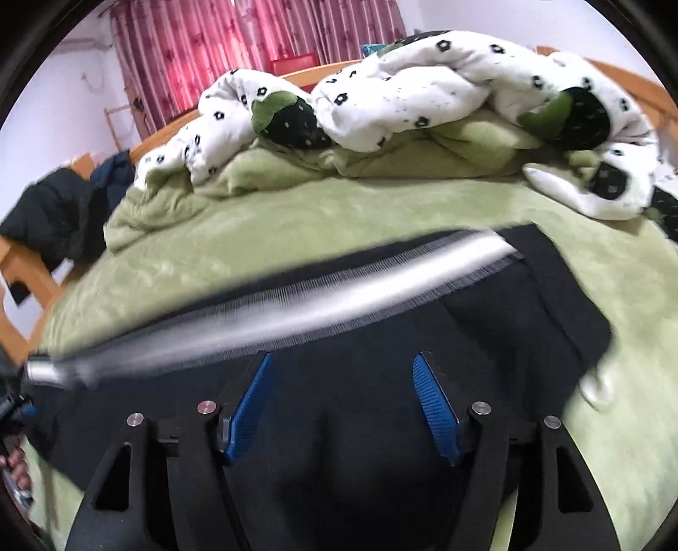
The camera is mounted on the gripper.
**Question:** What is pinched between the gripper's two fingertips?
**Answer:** nothing, it is open

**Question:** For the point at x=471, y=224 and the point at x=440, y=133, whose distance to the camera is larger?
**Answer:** The point at x=440, y=133.

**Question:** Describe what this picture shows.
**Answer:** An open gripper with blue pads hovers over a black garment with a white stripe, laid on a green bed with a bunched patterned quilt at the back and pink curtains beyond.

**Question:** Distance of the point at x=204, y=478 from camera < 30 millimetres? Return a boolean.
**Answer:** False

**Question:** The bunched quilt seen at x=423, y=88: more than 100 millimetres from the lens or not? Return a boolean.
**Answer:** True

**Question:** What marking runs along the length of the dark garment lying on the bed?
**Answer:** a white stripe

